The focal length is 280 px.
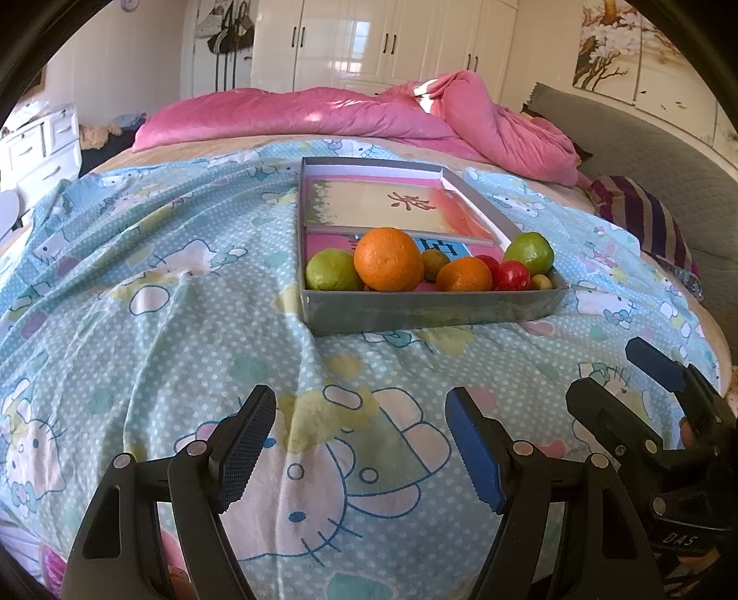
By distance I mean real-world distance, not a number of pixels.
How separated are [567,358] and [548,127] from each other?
1.111 metres

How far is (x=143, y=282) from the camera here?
17.1 cm

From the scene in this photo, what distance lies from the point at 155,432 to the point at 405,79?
113.22 inches

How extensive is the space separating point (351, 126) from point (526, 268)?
666 mm

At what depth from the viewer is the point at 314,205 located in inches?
11.24

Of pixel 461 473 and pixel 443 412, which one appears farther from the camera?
pixel 443 412

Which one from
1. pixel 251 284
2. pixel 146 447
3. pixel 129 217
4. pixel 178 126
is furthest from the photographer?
pixel 178 126

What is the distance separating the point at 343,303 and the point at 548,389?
15.0 centimetres

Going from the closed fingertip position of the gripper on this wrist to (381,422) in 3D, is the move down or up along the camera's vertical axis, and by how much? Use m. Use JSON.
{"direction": "down", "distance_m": 0.019}

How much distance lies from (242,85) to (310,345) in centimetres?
329.7

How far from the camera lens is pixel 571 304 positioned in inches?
9.19

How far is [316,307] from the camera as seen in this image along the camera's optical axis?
0.546 feet

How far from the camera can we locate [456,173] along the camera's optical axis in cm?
45.7

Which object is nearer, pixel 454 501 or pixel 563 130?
pixel 454 501

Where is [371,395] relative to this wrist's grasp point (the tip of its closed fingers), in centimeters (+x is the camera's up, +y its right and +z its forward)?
(-0.9, 0.5, 2.0)

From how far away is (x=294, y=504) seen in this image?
0.334ft

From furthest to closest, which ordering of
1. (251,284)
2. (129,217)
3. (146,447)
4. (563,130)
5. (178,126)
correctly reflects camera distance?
(563,130) > (178,126) > (129,217) > (251,284) > (146,447)

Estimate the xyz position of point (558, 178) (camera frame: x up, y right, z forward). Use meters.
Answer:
(0.417, 0.594, 0.642)

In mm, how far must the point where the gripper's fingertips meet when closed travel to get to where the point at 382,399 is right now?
23

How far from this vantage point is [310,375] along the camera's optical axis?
0.150 m

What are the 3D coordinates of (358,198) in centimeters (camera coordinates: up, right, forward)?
(13.6, -0.5, 30.9)

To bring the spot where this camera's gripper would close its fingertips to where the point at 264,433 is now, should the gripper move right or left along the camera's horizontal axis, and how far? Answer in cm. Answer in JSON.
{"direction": "left", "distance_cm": 3.7}

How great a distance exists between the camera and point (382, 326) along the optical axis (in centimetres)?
18.9

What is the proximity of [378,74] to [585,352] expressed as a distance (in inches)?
108.45

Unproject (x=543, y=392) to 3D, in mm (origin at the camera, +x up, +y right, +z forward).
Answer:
(-51, 121, 159)

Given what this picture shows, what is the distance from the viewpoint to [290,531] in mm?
94
